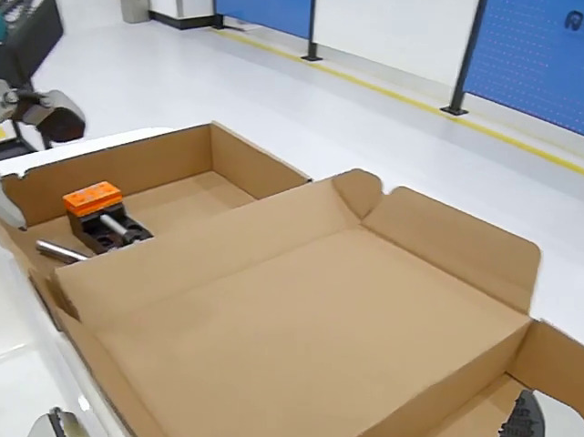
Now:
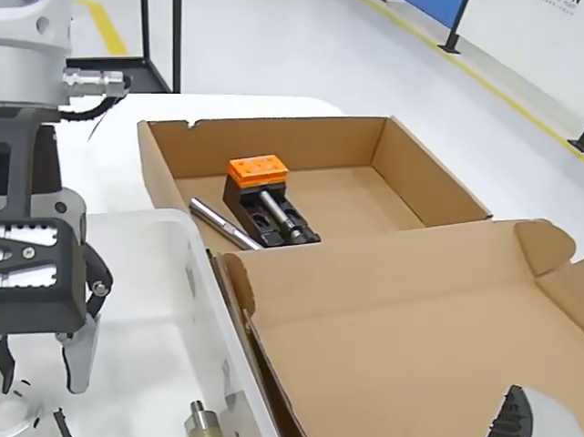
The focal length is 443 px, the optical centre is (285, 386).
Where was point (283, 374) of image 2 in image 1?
[121, 359]
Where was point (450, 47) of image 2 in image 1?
[312, 56]
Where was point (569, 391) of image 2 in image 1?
[398, 303]
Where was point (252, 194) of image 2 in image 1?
[93, 220]
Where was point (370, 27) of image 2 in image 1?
[234, 58]
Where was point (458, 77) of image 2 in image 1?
[326, 81]
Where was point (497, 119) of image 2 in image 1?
[372, 108]
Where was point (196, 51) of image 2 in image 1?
hidden
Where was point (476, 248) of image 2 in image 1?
[298, 210]
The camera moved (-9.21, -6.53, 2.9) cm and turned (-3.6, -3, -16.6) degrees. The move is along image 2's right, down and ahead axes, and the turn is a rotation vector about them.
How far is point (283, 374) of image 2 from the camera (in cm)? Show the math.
Match in image 1: (121, 359)
Lens distortion: small
Without the rotation = (121, 359) rotated by (3.6, 3, 16.6) degrees = (164, 290)
Disparity in x = 164 − 283 = -119 px
Pixels from centre = 164 − 285 = -121 px
Depth = (focal length × move right − pixels from centre × move ahead) ÷ disparity = (443 × (-9.21) − (-121) × 2.9) ÷ (-119) = (-4080.03 − (-350.9)) ÷ (-119) = -3729.13 ÷ (-119) = 31.3 cm
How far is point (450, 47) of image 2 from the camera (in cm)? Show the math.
Match in image 1: (312, 56)
Lens distortion: too large to triangulate
Estimated depth ≈ 308.1 cm
